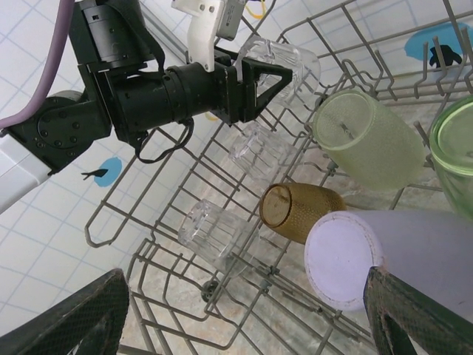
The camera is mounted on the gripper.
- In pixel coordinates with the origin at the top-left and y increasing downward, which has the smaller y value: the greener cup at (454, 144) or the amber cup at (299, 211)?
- The greener cup.
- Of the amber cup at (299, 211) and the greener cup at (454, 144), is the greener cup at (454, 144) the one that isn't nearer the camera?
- No.
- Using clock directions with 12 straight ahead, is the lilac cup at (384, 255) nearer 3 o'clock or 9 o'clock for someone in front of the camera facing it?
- 9 o'clock.
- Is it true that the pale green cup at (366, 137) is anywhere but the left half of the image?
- Yes.
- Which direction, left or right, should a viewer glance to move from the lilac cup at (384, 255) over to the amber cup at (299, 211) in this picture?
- Left.
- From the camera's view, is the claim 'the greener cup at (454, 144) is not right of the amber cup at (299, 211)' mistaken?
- Yes.
